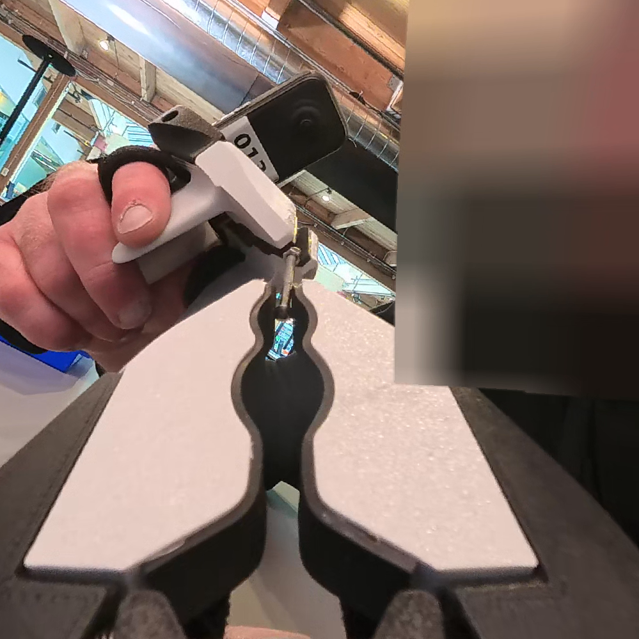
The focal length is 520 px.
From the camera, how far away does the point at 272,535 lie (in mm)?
417

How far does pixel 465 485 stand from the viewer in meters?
0.075

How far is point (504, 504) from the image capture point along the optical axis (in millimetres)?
72

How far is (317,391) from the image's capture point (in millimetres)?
97

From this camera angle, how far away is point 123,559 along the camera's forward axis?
6.2 cm

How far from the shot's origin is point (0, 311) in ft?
0.659

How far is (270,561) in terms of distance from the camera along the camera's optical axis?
0.366 meters

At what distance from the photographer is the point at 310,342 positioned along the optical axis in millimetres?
102

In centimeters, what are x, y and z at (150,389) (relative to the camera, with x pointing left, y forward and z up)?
(3.0, 8.8, -1.3)

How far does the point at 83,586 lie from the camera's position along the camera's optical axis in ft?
0.194

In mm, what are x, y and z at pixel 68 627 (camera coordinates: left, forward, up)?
(28, 55, -34)
